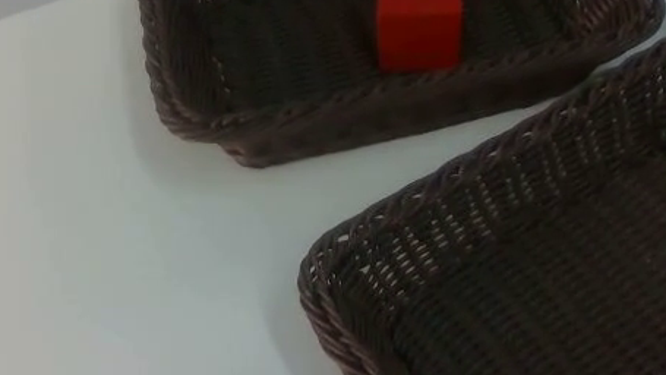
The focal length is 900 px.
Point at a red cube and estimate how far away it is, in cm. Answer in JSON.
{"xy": [420, 6], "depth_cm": 52.3}
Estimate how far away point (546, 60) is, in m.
0.494
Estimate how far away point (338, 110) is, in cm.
49.2
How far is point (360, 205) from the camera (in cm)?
53.7
